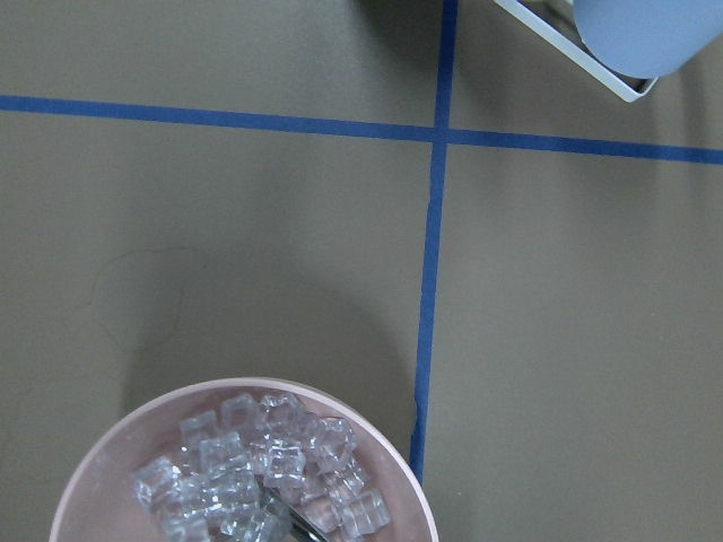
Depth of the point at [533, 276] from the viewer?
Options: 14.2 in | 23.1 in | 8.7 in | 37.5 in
14.2 in
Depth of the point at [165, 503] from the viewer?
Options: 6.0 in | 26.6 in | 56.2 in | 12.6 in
12.6 in
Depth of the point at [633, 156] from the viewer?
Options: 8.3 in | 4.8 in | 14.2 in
14.2 in
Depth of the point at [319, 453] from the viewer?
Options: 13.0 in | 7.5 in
13.0 in
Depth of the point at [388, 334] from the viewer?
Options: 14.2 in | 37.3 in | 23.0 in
14.2 in
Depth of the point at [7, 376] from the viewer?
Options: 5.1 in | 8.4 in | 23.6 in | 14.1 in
14.1 in
